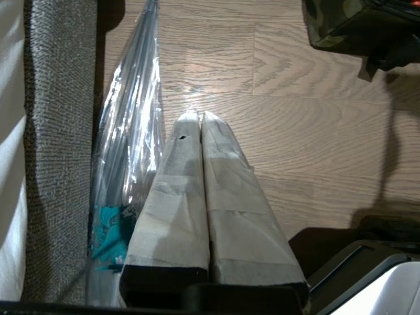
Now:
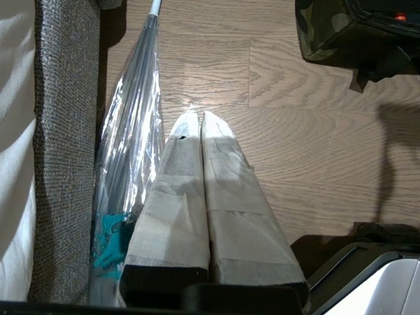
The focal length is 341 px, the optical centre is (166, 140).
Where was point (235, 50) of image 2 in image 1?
[239, 35]
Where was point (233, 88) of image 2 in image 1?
[237, 75]
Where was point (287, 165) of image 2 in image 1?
[290, 156]
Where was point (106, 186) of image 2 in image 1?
[104, 177]
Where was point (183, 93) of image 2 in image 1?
[185, 80]
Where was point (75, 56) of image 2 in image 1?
[69, 45]
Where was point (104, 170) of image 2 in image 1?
[102, 161]
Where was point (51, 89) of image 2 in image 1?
[42, 82]
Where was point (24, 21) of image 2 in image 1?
[11, 9]
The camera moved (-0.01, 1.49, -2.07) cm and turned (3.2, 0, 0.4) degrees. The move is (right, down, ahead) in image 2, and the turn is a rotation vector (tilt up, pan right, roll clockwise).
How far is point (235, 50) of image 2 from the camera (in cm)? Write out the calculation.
In image 1: (239, 35)
Lens distortion: small
Without the rotation = (239, 35) rotated by (-3.2, 0, -0.4) degrees = (237, 55)
Parallax in y = 55 − 50 = 5 px, too small to triangulate
Depth ≈ 63.4 cm
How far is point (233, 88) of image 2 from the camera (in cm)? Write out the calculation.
In image 1: (237, 75)
Lens distortion: small
Without the rotation = (237, 75) rotated by (-3.2, 0, -0.4) degrees = (236, 94)
Parallax in y = 94 − 88 = 6 px, too small to triangulate
Depth ≈ 62.9 cm
